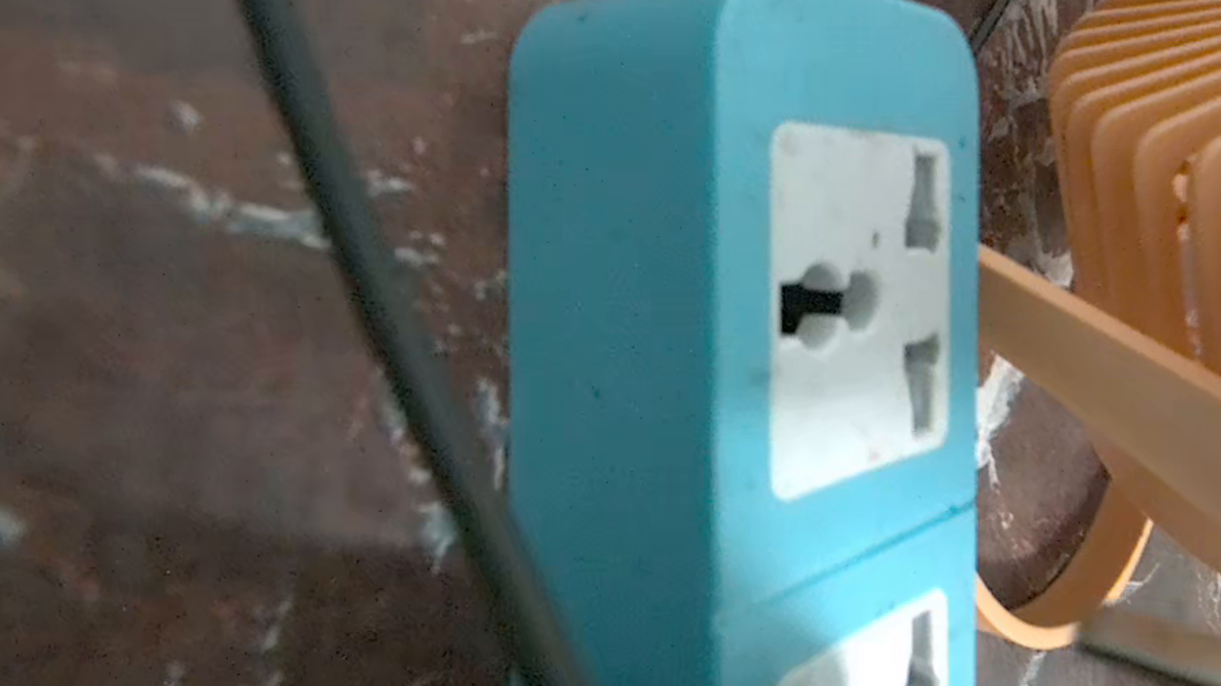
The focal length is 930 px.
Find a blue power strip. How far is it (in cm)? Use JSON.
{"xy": [745, 116], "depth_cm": 8.4}
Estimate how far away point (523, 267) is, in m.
0.097
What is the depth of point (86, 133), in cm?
7.3
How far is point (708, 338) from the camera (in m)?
0.081
